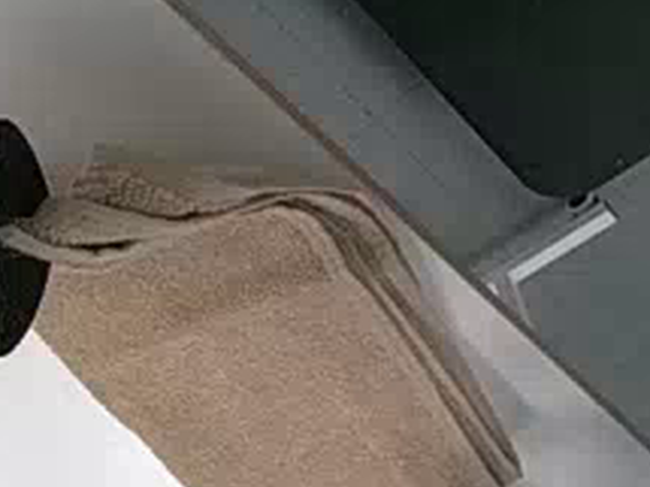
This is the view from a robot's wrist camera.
how far apart the spot at pixel (279, 16) and the spot at pixel (315, 34)
Give it in millimetres. Number only.
Answer: 65
Depth of the spot at pixel (279, 16) from the viewer? Give it in millimetres. Number only.
Answer: 1036
Give me the depth of the spot at pixel (195, 195). Give it in millimetres. Number only.
Answer: 268
what is distance of the spot at pixel (52, 7) to the camera
Give it in millimetres. Number only.
Answer: 245
hey which is further back, the spot at pixel (479, 261) or the spot at pixel (421, 385)
Answer: spot at pixel (479, 261)
